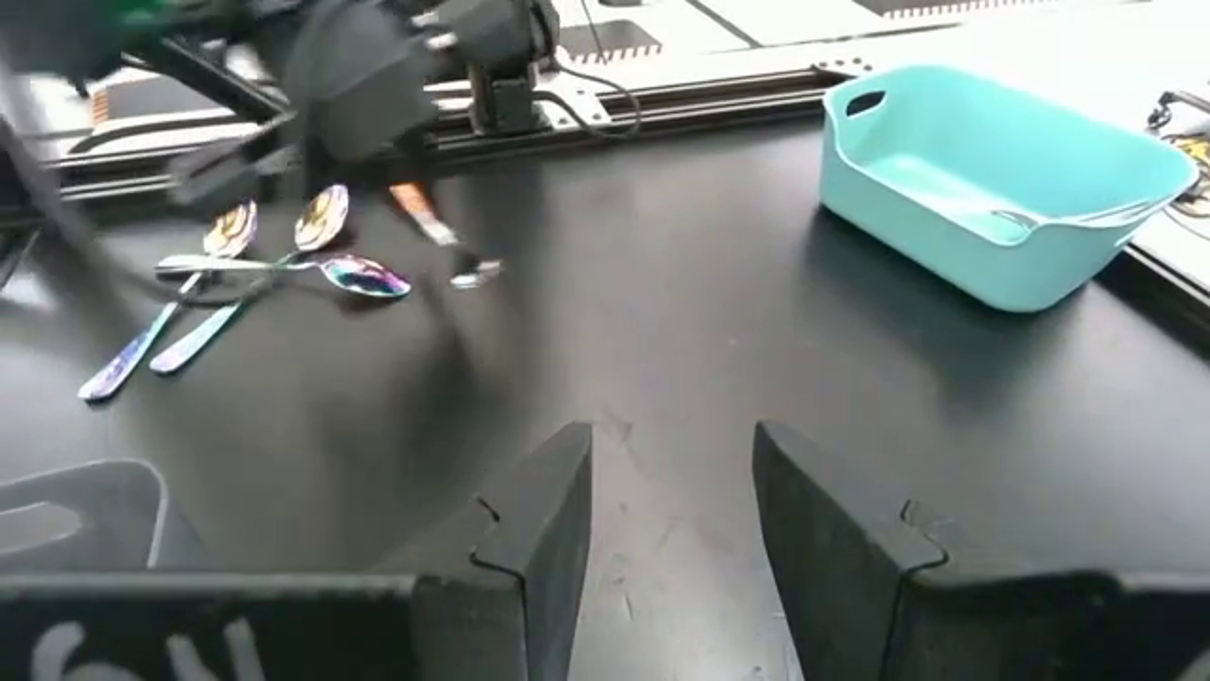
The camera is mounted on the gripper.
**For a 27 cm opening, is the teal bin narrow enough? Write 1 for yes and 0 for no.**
1

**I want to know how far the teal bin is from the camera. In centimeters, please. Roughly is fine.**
47 cm

